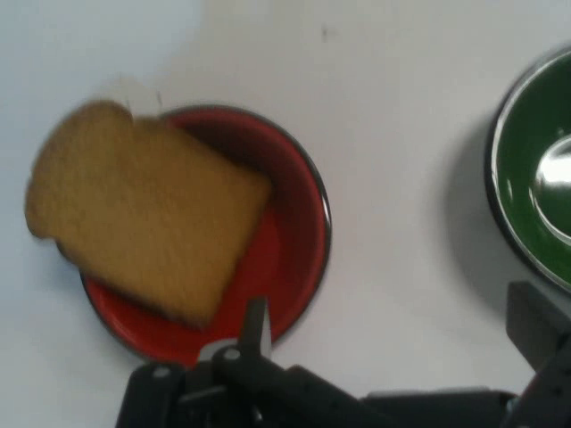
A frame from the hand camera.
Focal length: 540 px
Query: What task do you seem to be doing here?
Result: I seem to be moving a slice of bread into or out of a red bowl.
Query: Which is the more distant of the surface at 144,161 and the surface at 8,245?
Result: the surface at 8,245
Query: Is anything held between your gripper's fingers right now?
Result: No, nothing appears to be held.
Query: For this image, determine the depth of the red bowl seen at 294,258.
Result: 33 centimetres
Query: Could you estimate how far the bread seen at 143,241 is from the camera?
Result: 31 centimetres
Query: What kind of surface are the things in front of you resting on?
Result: A plain white surface, like a tabletop.
